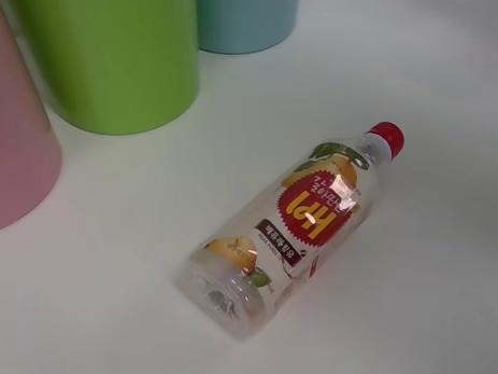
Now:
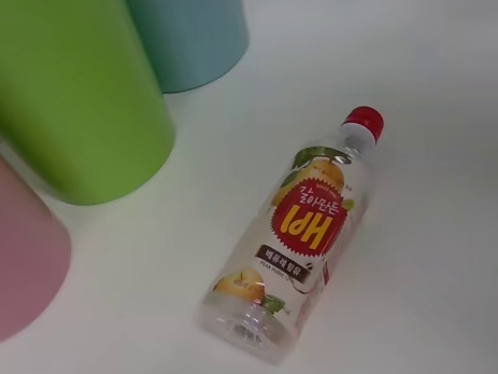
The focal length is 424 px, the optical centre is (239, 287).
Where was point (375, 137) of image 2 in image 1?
[393, 154]
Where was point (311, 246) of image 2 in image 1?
[310, 235]
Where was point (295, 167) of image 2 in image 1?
[313, 157]
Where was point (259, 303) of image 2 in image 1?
[248, 272]
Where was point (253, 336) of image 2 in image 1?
[227, 306]
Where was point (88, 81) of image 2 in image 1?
[134, 3]
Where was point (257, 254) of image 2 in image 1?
[257, 226]
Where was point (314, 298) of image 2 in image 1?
[297, 286]
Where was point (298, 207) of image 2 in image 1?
[308, 194]
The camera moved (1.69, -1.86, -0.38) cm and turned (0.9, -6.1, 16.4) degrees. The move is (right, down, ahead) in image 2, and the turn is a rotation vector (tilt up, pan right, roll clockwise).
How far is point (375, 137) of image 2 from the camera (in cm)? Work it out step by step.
Same point in image 1: (393, 154)
Lens distortion: small
Corrected for the turn = (393, 154) rotated by (-0.9, 6.1, -16.4) degrees = (399, 110)
Parallax in y = 110 - 137 = -27 px
Pixels from centre = 110 - 287 = -177 px
Depth = (focal length * move down - pixels from centre * move ahead) / parallax = (424 * (-1.86) - (-177) * (-0.38)) / (-27) = (-788.64 - 67.26) / (-27) = -855.9 / (-27) = 31.7 cm
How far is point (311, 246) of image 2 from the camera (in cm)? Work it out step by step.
Same point in image 1: (310, 235)
Lens distortion: small
Corrected for the turn = (310, 235) rotated by (-0.9, 6.1, -16.4) degrees = (339, 216)
Parallax in y = 216 - 246 = -30 px
Pixels from centre = 216 - 287 = -71 px
Depth = (focal length * move down - pixels from centre * move ahead) / parallax = (424 * (-1.86) - (-71) * (-0.38)) / (-30) = (-788.64 - 26.98) / (-30) = -815.62 / (-30) = 27.2 cm
